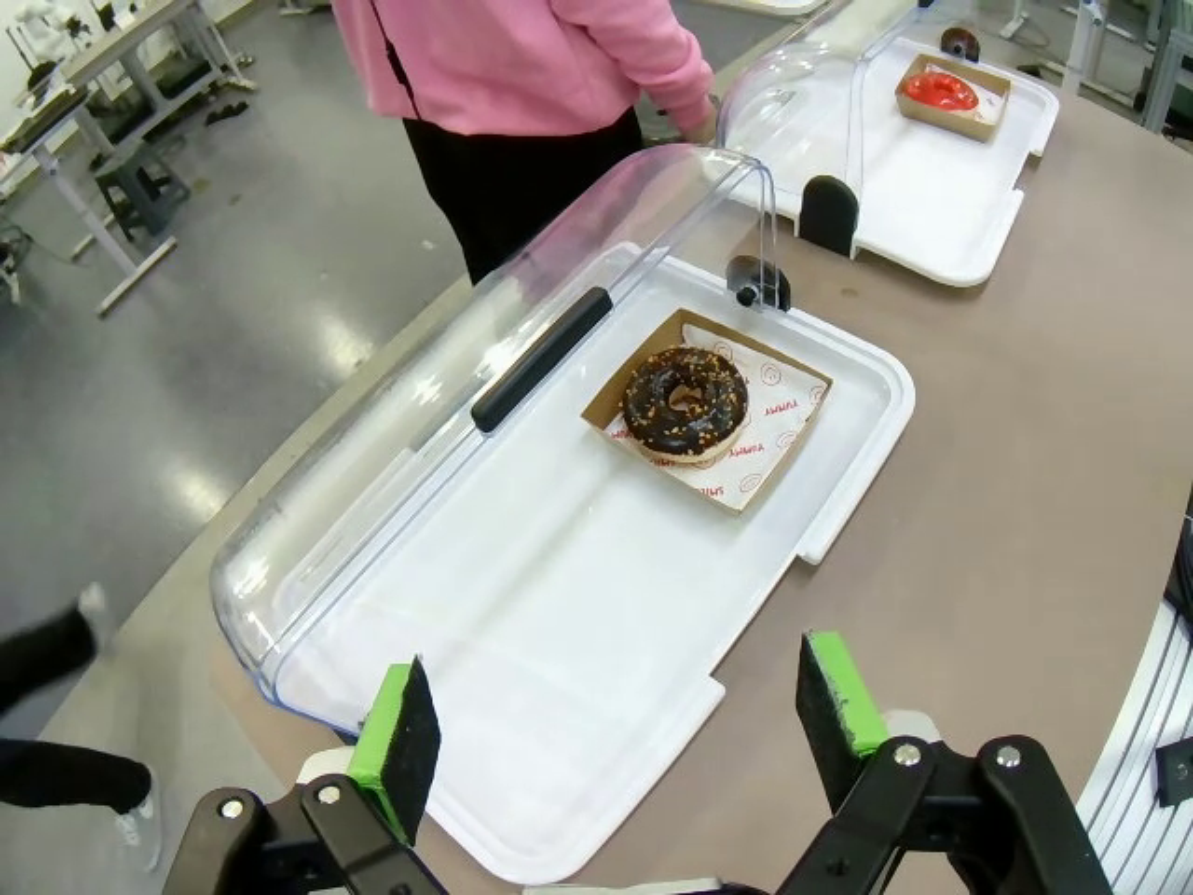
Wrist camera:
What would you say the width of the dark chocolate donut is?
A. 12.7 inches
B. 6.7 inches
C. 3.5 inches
C
